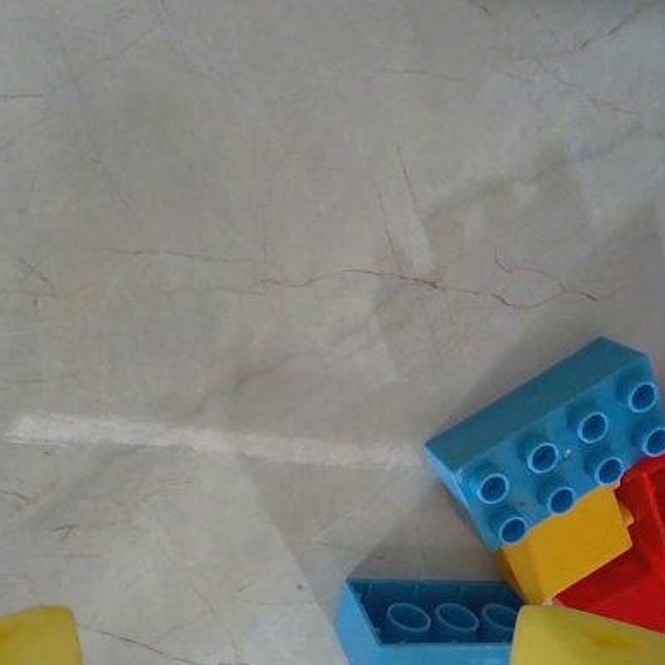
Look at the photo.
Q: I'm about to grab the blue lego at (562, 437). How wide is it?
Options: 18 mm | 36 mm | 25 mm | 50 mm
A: 36 mm
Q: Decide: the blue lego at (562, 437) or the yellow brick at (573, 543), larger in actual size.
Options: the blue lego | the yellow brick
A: the blue lego
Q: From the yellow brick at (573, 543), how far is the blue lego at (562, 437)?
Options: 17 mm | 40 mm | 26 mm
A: 40 mm
